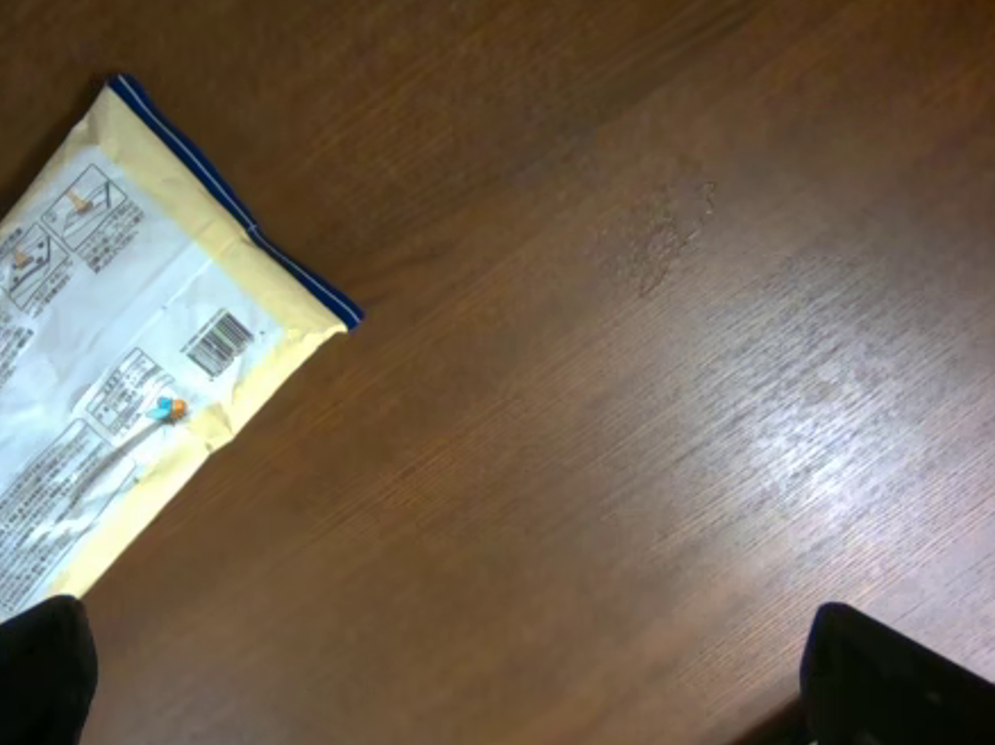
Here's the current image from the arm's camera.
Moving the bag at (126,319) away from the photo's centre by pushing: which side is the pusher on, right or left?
right
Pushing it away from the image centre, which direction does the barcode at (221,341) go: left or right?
left
